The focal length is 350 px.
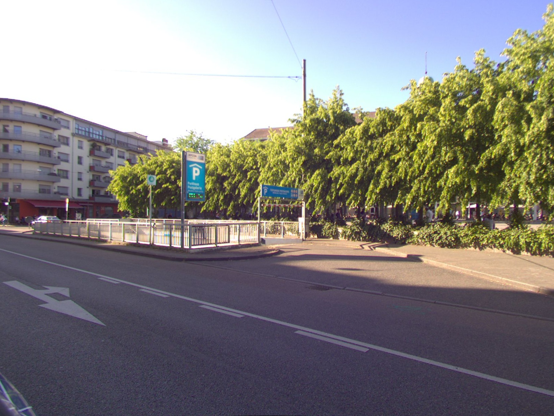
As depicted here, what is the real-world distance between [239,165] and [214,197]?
3.96 meters

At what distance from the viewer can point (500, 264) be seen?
10273 mm

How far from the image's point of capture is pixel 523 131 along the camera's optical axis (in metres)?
11.6

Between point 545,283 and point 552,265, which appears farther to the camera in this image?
point 552,265

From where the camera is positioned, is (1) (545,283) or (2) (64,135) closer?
(1) (545,283)

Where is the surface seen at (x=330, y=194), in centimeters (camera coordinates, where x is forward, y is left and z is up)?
(1890, -294, 71)

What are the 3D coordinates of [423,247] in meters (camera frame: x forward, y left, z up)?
(14.81, -6.24, -1.64)

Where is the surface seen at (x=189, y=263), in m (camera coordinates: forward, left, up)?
(11.65, 2.96, -1.82)

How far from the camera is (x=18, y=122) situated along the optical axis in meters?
50.6

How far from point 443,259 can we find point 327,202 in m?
8.81

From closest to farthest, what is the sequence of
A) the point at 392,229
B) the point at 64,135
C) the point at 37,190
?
the point at 392,229
the point at 37,190
the point at 64,135

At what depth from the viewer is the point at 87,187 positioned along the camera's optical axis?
63.4 m

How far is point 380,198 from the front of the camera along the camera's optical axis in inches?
651

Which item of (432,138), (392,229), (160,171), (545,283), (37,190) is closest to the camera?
(545,283)

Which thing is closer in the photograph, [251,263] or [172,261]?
[251,263]

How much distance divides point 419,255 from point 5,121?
60.1 metres

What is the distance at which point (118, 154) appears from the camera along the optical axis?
7166 cm

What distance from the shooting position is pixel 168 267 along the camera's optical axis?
1057 centimetres

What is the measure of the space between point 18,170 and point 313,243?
53316 mm

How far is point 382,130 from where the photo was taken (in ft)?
55.3

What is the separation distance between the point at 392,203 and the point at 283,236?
6666mm

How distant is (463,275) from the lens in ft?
29.7

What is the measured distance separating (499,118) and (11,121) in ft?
201
